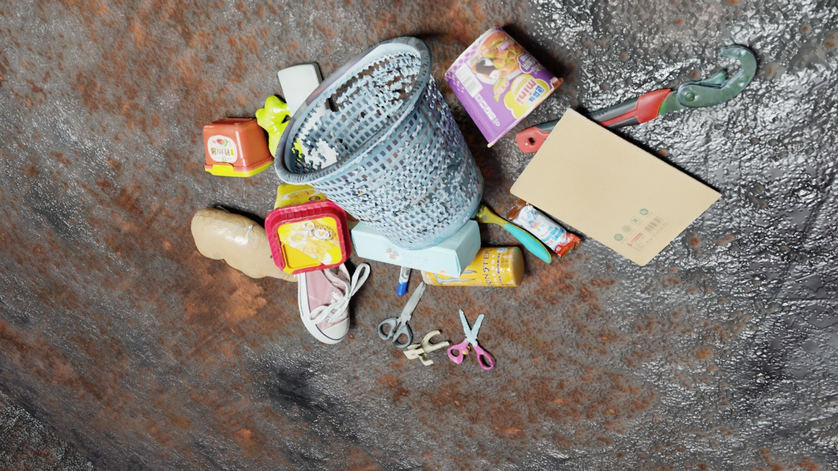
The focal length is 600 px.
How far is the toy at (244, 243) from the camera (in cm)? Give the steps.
Edges: (191, 228), (297, 277)
True size ~ 20.5 cm
Size in the image = sqrt((297 - 191)**2 + (277 - 228)**2) = 117 px
Depth = focal length * true size / size in the image = 600 * 20.5 / 117 = 105.1 cm
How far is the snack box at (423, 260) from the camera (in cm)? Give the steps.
Edges: (353, 247), (481, 245)
True size ~ 18.2 cm
Size in the image = sqrt((481 - 353)**2 + (247 - 245)**2) = 128 px
Depth = focal length * true size / size in the image = 600 * 18.2 / 128 = 85.3 cm
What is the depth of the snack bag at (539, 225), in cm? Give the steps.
Edges: (513, 207), (572, 249)
True size ~ 10.0 cm
Size in the image = sqrt((572 - 513)**2 + (249 - 207)**2) = 72 px
Depth = focal length * true size / size in the image = 600 * 10.0 / 72 = 83.3 cm
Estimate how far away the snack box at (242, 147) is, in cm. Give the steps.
Edges: (205, 157), (273, 157)
True size ~ 10.4 cm
Size in the image = 273 - 205 = 68 px
Depth = focal length * true size / size in the image = 600 * 10.4 / 68 = 91.8 cm
